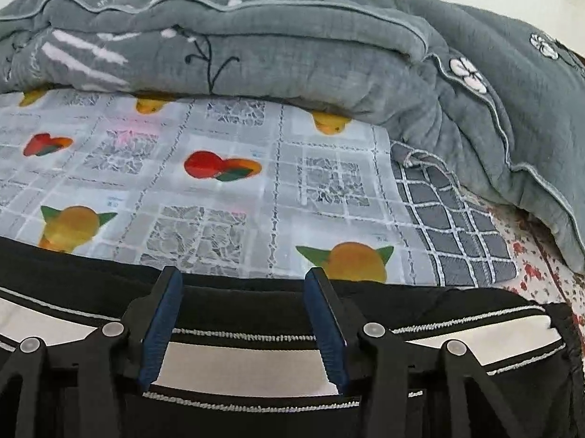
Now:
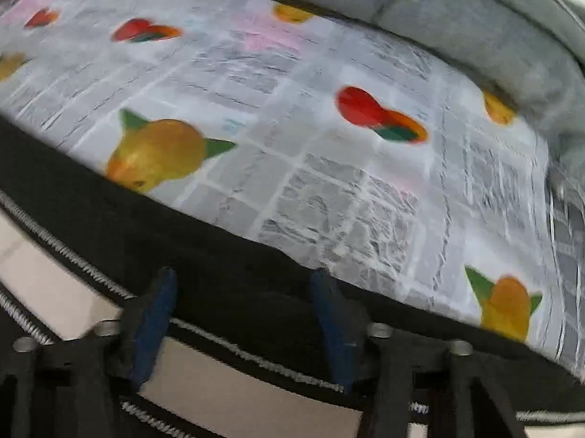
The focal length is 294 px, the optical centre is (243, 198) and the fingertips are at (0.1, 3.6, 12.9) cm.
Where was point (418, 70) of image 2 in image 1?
[254, 119]
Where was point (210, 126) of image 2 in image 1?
[99, 205]
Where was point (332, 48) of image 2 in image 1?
[182, 125]
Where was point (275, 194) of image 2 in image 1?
[145, 237]
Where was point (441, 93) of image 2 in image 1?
[275, 130]
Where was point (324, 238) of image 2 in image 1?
[181, 256]
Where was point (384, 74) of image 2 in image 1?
[224, 132]
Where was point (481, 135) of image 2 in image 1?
[317, 149]
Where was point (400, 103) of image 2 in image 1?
[238, 151]
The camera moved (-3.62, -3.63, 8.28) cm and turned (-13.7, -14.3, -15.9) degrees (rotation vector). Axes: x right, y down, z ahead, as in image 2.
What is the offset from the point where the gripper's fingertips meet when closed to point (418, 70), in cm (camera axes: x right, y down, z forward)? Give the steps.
Same point in image 1: (254, 119)
Lens distortion: too large to triangulate
Depth ≈ 23.1 cm
Right of the camera ≈ 17.4 cm
Down from the camera ≈ -12.6 cm
Offset = (right, down, depth) - fingertips = (17.4, -12.6, 23.1) - (0.1, 3.6, 12.9) = (17.3, -16.2, 10.2) cm
Between the fingers? no
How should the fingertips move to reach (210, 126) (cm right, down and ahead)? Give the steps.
Same point in image 1: (99, 205)
Lens distortion: too large to triangulate
Depth ≈ 18.0 cm
Right of the camera = (x - centre x) * depth / focal length = (210 - 243) * 18.0 / 294 = -2.0 cm
Down from the camera = (y - centre y) * depth / focal length = (126 - 198) * 18.0 / 294 = -4.4 cm
Offset = (right, down, depth) - fingertips = (-2.0, -4.4, 18.0) - (0.1, 3.6, 12.9) = (-2.1, -8.0, 5.1) cm
Between the fingers? no
